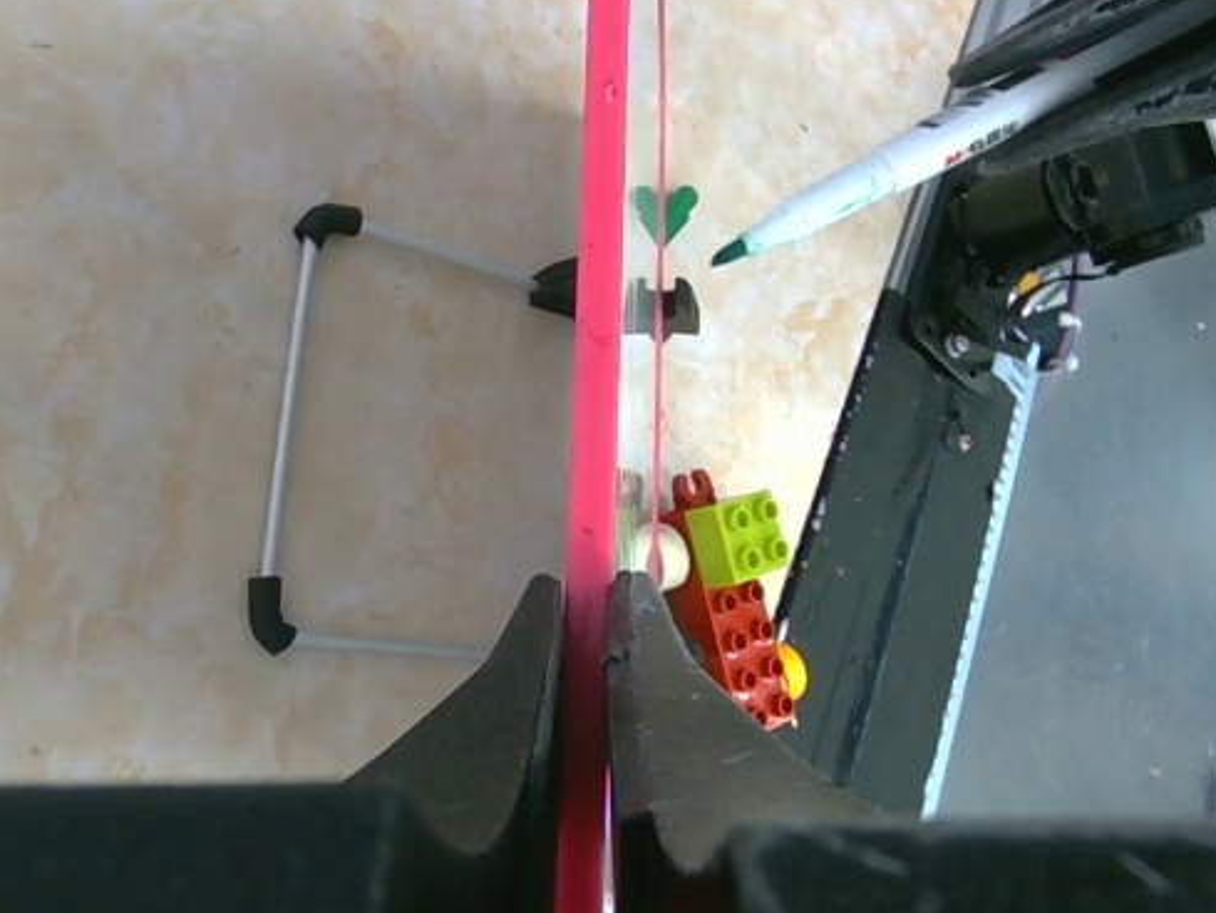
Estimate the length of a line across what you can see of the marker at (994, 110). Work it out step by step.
Actual size ≈ 8.0 cm
Edge pixels: (744, 257), (1161, 13)
Apparent size = sqrt((1161 - 744)^2 + (257 - 13)^2) = 483 px
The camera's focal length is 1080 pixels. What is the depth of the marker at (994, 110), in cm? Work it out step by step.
Depth = focal length * actual size / apparent size = 1080 * 8.0 / 483 = 17.9 cm
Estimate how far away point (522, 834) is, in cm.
6.6
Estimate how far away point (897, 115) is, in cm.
61.3
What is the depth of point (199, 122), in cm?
36.4
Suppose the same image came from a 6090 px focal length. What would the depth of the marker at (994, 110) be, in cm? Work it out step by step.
Depth = focal length * actual size / apparent size = 6090 * 8.0 / 483 = 100.9 cm
